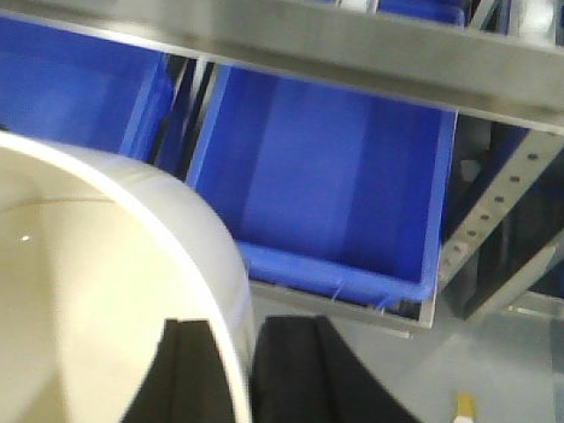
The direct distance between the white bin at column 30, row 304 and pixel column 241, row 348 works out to 92mm.
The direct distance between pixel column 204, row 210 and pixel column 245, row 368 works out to 47mm.
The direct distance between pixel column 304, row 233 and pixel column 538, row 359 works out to 567mm.
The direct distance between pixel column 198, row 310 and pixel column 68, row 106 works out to 825mm.
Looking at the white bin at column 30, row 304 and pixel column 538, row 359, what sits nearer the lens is the white bin at column 30, row 304.
